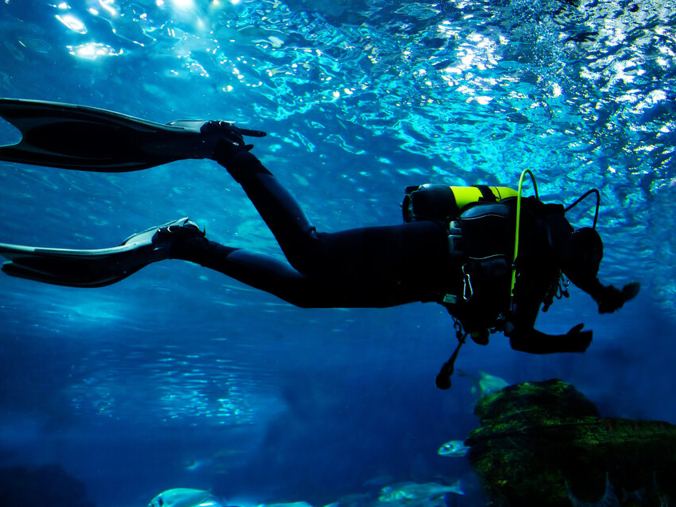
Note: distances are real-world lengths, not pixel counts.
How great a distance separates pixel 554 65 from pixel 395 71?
3.39 metres

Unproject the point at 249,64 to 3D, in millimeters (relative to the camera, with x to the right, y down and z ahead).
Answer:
(-1956, -4150, 8669)

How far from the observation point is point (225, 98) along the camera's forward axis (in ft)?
31.2

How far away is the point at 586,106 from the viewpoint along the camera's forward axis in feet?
31.8

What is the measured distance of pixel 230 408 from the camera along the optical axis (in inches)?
2027

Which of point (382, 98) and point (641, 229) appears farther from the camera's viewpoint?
point (641, 229)

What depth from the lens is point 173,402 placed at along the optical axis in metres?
45.1

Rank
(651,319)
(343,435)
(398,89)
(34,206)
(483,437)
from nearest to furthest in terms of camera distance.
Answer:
(483,437)
(398,89)
(34,206)
(651,319)
(343,435)

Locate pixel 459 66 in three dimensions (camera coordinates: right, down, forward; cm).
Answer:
(264, -406, 872)

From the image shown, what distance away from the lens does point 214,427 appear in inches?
2570

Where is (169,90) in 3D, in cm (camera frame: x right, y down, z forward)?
(-395, -380, 917)

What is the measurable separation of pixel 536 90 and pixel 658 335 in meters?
29.8

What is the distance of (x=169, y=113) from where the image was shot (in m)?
9.74

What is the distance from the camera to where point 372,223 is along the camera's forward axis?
50.5ft

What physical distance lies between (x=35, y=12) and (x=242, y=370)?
31702mm

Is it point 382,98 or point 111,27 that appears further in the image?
point 382,98

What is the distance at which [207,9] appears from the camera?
24.7 feet

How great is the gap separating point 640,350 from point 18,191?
42.3 m

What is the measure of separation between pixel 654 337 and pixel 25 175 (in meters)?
39.3

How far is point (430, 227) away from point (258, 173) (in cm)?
162

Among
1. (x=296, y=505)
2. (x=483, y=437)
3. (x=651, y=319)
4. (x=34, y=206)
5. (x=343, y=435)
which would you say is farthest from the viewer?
(x=343, y=435)

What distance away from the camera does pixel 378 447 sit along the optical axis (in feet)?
106

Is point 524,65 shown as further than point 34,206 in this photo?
No
